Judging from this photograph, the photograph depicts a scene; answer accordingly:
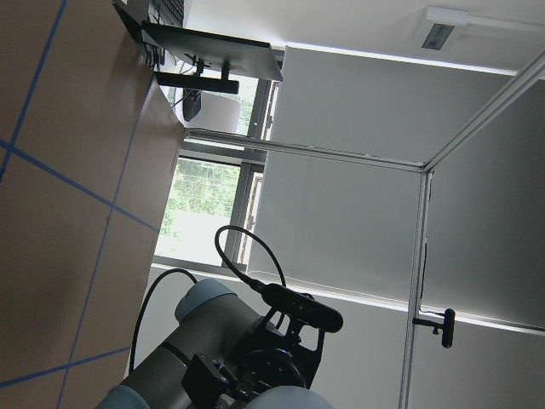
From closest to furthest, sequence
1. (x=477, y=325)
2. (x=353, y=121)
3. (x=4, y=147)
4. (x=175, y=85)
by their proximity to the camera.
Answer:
(x=4, y=147)
(x=175, y=85)
(x=477, y=325)
(x=353, y=121)

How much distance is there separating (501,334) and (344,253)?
3.275 ft

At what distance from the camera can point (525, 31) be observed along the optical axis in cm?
226.7

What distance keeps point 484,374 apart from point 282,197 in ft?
5.053

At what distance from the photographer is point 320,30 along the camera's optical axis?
8.307 ft

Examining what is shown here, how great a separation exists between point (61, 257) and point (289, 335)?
60.5 cm

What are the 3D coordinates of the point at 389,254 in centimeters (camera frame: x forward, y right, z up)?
(240.0, 71.0, -29.2)

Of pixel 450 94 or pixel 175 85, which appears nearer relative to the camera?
pixel 175 85

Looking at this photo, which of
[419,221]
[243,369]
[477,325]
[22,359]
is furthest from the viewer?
[477,325]

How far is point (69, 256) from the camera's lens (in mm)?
852

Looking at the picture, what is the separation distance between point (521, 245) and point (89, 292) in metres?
2.417

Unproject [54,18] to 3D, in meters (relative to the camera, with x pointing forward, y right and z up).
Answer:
(0.681, -0.378, 0.325)

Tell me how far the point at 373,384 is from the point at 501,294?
3.084 feet

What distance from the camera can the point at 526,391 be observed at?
7.243ft

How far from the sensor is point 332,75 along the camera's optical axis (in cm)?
268.0

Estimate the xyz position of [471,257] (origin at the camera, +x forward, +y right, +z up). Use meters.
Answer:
(2.389, 1.202, -0.312)

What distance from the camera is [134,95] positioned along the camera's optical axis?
3.321 ft

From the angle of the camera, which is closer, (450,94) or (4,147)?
(4,147)

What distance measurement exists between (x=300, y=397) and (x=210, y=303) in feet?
0.874

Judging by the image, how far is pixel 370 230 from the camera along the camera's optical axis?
2.430 m

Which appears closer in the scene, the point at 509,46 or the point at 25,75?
the point at 25,75

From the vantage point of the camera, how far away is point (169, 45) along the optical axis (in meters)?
1.052

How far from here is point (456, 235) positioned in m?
2.411
